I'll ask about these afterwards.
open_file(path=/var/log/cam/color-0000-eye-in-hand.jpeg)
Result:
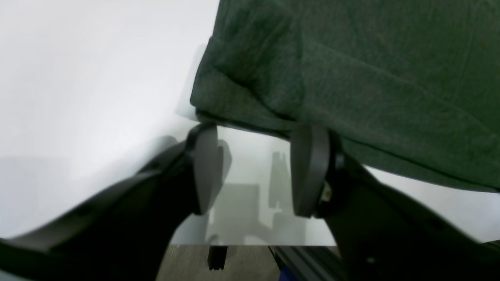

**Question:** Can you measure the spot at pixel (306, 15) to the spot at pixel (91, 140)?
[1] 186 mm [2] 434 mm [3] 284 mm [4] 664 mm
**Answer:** 1

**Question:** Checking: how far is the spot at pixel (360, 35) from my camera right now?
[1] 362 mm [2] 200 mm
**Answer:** 2

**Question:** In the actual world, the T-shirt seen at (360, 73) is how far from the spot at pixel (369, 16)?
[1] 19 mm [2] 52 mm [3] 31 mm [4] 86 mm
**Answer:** 2

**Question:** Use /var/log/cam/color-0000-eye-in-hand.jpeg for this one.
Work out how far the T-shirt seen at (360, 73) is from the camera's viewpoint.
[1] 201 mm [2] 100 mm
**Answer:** 1

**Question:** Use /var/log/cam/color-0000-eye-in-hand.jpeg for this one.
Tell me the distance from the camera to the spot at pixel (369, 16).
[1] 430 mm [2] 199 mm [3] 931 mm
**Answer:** 2

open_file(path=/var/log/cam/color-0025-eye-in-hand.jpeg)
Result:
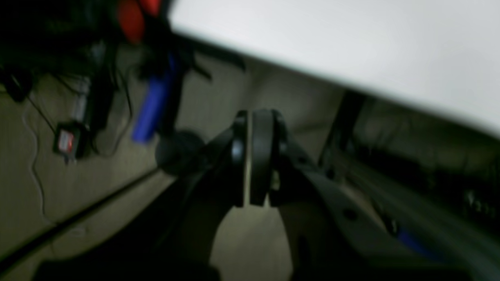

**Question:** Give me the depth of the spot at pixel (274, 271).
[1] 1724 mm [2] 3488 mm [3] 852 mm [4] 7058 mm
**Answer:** 3

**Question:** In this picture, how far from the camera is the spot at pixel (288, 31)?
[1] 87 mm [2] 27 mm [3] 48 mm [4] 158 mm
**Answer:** 4

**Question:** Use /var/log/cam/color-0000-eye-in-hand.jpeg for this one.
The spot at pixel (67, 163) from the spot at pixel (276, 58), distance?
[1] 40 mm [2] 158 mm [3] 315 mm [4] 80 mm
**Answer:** 2

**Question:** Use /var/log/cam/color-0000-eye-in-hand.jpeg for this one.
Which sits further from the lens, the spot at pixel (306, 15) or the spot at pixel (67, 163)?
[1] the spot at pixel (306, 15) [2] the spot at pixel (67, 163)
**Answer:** 1

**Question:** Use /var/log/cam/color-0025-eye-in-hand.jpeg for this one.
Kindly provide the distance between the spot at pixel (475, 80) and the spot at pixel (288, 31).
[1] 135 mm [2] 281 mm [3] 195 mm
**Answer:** 1

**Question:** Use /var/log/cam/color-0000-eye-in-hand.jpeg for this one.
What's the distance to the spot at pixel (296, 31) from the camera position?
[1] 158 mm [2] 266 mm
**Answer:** 1

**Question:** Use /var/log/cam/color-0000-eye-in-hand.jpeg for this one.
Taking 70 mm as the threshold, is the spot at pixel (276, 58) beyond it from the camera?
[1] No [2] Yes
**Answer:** 2

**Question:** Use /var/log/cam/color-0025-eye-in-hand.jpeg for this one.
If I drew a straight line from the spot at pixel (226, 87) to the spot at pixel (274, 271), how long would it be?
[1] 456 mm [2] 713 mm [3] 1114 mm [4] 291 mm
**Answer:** 2

